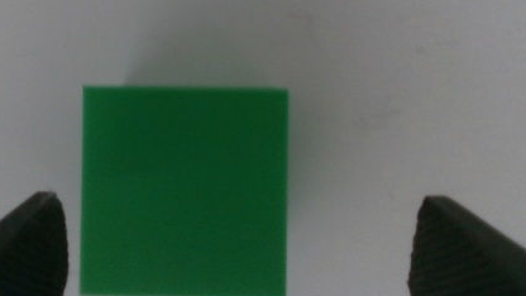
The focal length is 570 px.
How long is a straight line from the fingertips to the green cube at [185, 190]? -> 2.6 centimetres.
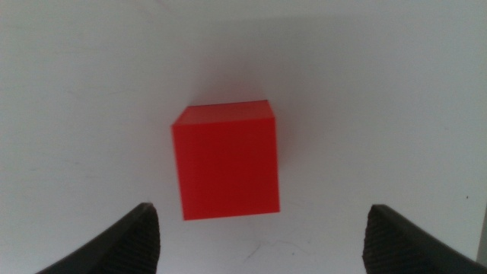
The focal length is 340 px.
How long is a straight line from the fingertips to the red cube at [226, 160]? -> 4.9 centimetres.
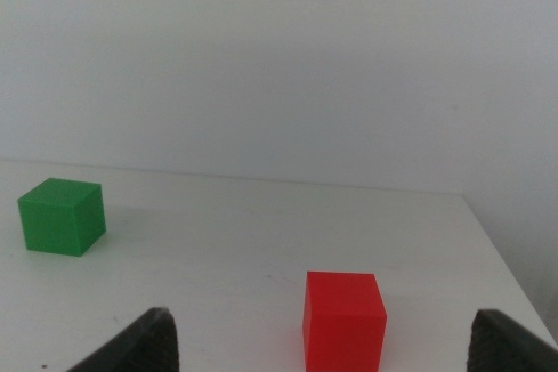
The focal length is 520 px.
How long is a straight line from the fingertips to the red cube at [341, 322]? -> 22.9 centimetres.
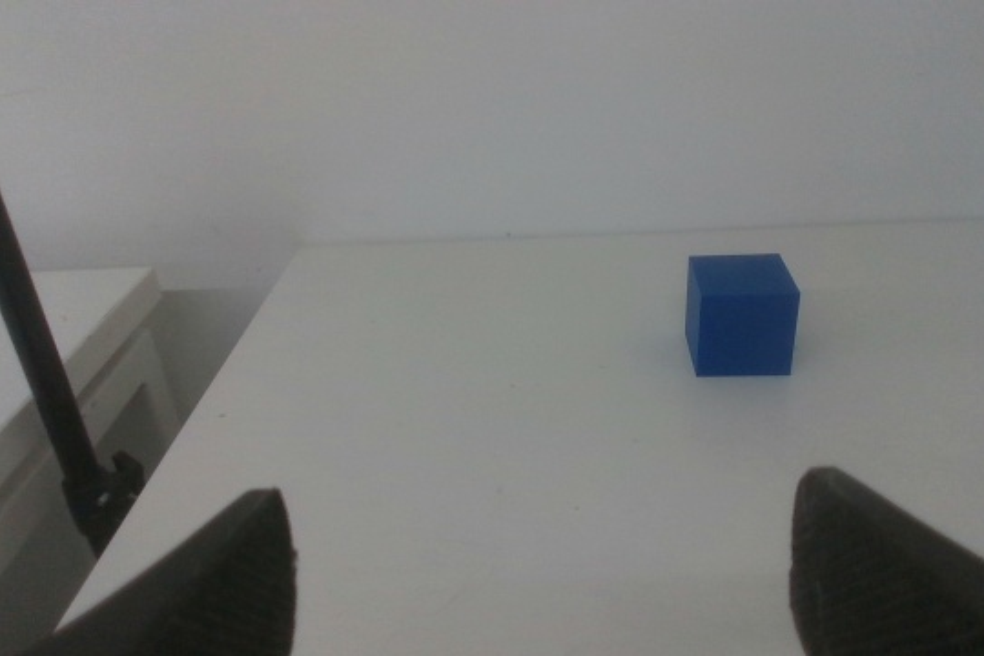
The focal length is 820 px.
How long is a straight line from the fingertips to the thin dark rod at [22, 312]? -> 39.6 centimetres.
